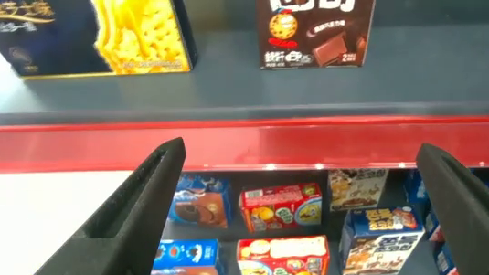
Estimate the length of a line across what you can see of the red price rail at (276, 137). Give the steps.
True span ≈ 4.0 cm
Edges: (276, 119), (277, 168)
Span in pixels = √((277 − 276)² + (168 − 119)²) = 49 px
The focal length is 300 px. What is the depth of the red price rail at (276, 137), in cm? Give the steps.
Distance = focal length × true span ÷ span in pixels = 300 × 4.0 ÷ 49 = 24.5 cm
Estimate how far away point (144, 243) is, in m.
0.090
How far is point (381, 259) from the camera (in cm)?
52.1
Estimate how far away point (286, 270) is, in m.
0.538
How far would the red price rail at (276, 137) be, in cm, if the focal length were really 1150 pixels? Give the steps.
Distance = focal length × true span ÷ span in pixels = 1150 × 4.0 ÷ 49 = 93.9 cm
